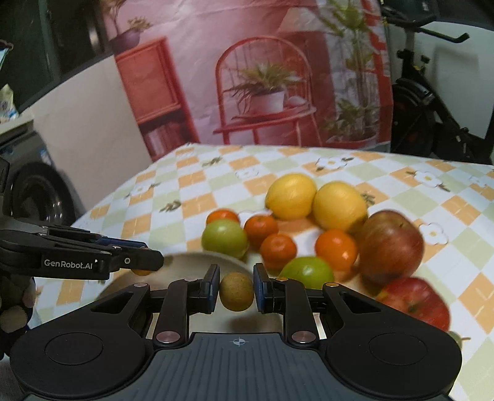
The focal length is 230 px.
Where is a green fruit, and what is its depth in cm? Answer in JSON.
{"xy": [223, 236], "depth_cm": 22.8}
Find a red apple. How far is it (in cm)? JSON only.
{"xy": [390, 244], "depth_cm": 14.7}
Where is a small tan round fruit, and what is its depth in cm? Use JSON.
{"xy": [235, 286], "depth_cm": 12.9}
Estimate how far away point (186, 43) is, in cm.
66.5
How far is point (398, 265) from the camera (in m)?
0.142
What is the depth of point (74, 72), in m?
0.842
